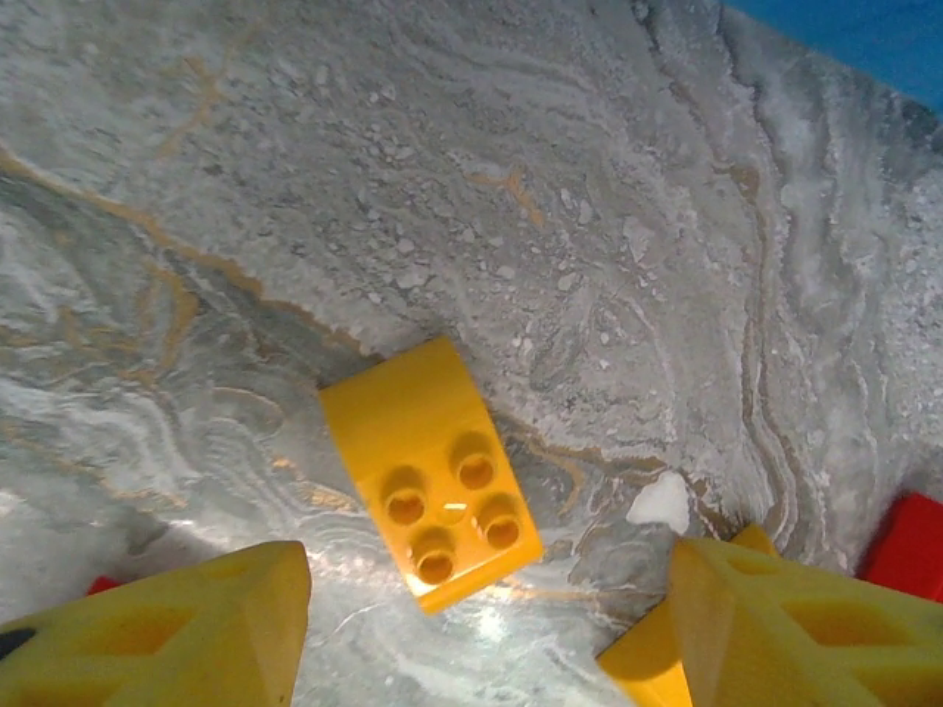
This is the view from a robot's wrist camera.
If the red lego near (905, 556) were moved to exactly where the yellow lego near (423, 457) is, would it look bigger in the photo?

yes

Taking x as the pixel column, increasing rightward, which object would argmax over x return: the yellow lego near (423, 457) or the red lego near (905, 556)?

the red lego

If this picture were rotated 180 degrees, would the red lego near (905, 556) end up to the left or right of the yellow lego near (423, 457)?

left

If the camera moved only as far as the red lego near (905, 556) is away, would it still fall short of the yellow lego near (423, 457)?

no

